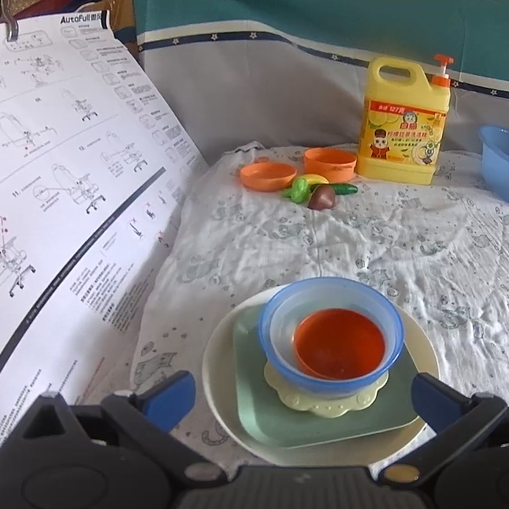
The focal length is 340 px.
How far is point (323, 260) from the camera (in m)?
0.388
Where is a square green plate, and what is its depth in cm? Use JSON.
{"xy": [274, 424], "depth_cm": 22.7}
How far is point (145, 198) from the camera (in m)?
0.449
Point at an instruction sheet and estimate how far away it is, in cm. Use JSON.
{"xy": [64, 163], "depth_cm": 33.0}
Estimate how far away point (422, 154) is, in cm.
54.0
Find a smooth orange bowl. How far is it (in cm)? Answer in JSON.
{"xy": [337, 344], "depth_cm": 24.5}
